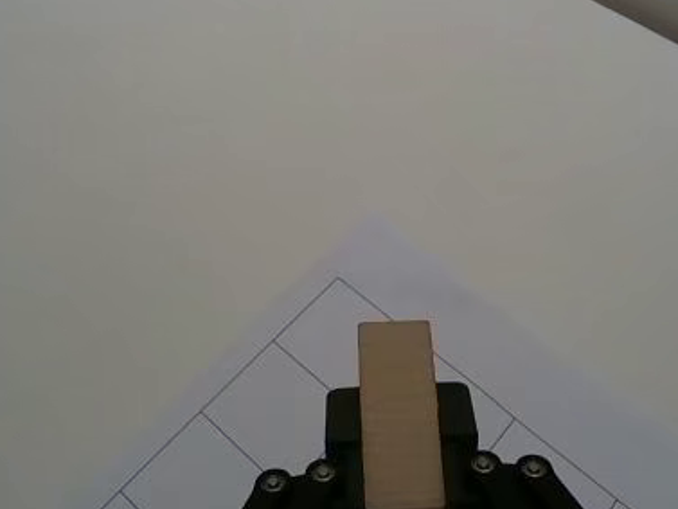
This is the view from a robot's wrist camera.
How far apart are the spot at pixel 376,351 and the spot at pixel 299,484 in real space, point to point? 3.5 centimeters
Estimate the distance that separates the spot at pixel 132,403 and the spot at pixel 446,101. 16.5 centimeters
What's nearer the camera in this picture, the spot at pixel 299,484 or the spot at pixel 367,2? The spot at pixel 299,484
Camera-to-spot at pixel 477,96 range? 28.7 centimeters
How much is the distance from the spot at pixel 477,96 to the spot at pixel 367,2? 7.1 centimeters
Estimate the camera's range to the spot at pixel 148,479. 22.2 centimeters
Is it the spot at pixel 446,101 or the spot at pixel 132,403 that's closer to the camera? The spot at pixel 132,403
